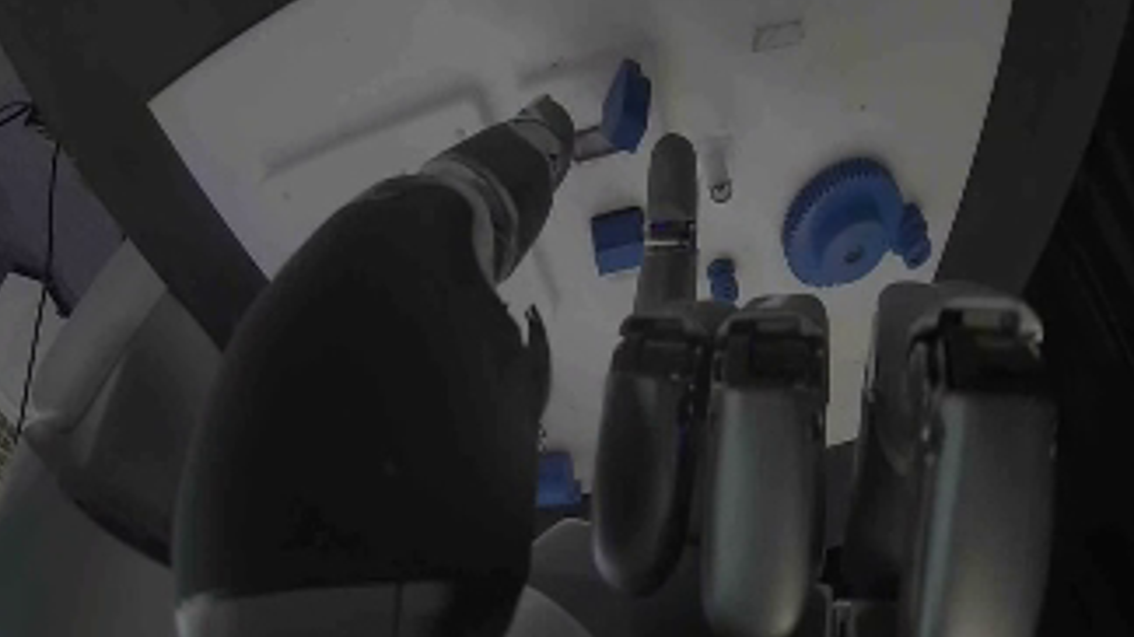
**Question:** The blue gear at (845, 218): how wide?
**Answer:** I'd say 5.8 cm.

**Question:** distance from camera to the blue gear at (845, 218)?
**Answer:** Looks like 19.1 cm.

